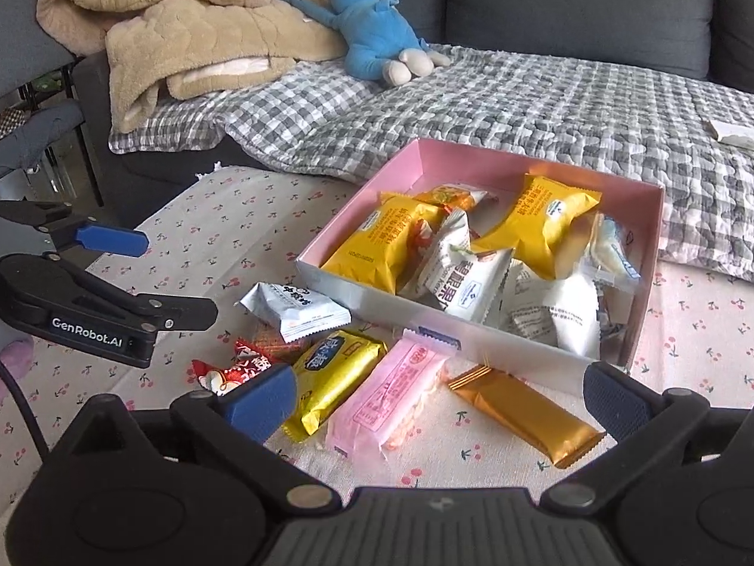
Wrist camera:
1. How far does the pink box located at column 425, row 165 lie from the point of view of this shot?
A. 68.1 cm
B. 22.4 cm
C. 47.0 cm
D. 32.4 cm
C. 47.0 cm
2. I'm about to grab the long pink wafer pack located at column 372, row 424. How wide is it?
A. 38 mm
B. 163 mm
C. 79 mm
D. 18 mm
A. 38 mm
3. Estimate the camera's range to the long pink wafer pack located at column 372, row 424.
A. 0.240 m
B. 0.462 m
A. 0.240 m
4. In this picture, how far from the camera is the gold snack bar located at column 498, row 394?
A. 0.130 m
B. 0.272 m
B. 0.272 m
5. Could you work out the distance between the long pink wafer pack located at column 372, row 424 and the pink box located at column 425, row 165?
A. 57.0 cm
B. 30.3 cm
B. 30.3 cm
